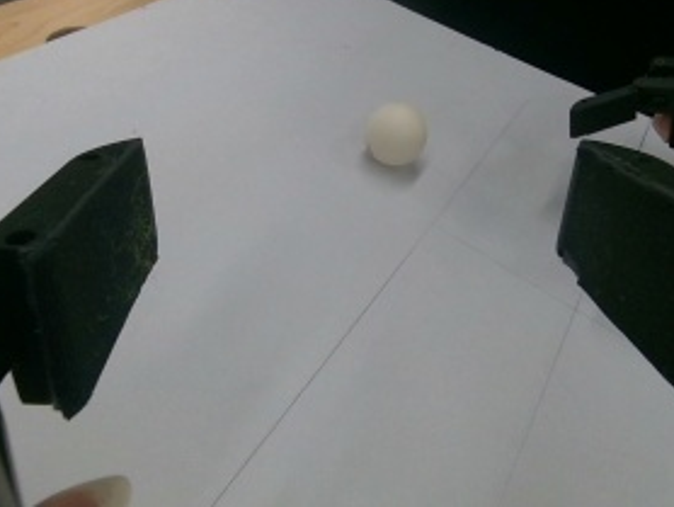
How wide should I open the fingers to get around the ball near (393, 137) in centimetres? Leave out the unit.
3.9
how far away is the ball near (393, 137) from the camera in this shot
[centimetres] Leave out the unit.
32.1
